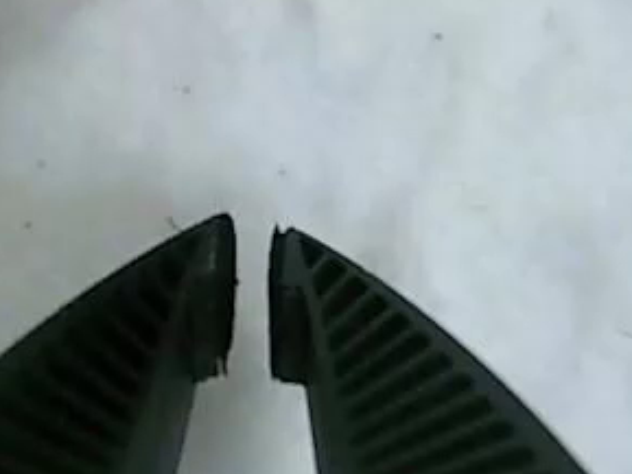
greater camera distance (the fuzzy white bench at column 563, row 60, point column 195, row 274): the fuzzy white bench at column 563, row 60
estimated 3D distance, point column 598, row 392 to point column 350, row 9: 3 in
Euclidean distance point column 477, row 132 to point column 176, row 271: 2 in
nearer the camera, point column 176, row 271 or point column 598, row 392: point column 176, row 271
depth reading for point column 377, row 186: 6 in
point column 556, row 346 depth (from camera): 6 in
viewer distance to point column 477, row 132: 6 in
